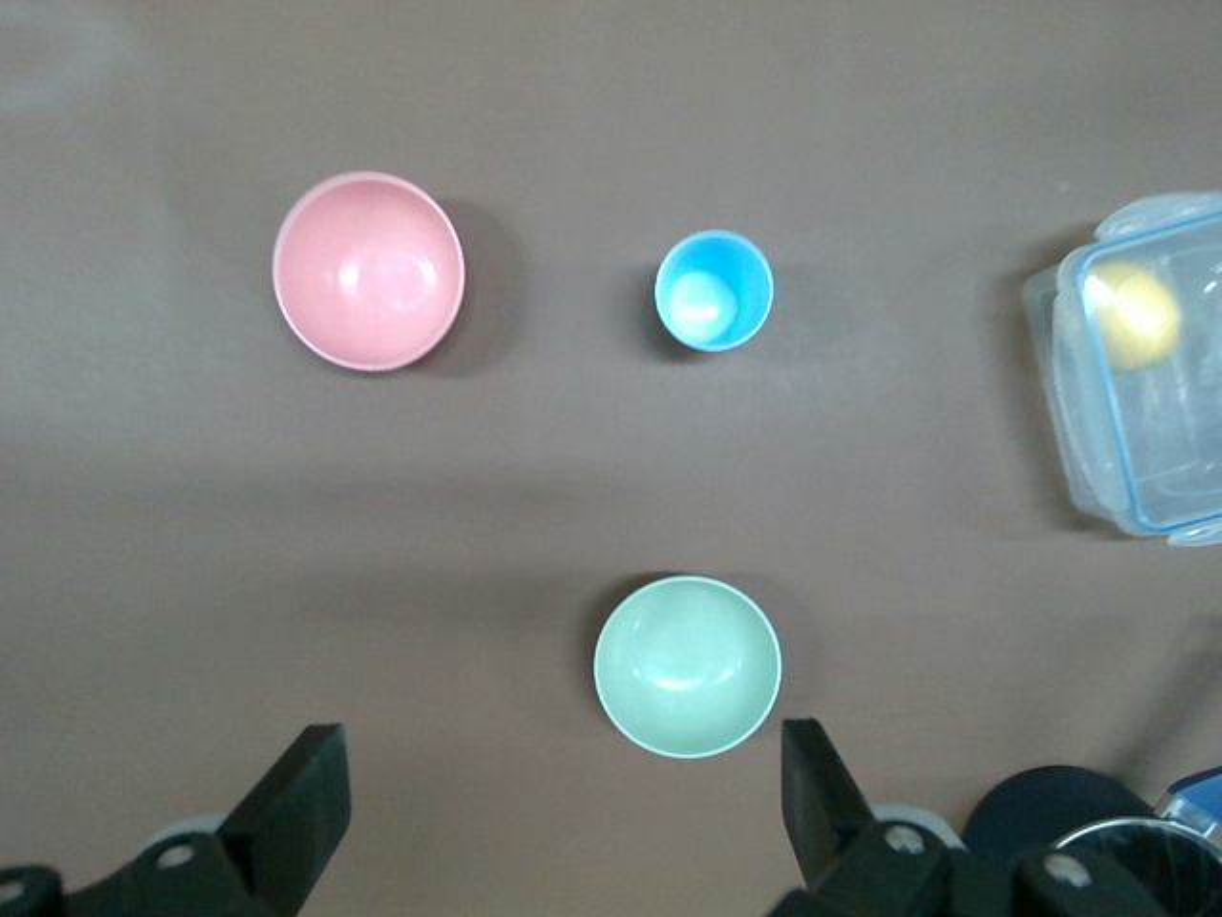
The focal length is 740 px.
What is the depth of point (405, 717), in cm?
59.1
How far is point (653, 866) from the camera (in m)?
0.597
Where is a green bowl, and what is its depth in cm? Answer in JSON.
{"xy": [690, 650], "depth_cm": 57.7}
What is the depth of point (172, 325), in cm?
57.1
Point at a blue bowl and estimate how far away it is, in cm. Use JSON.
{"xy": [715, 277], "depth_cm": 54.7}
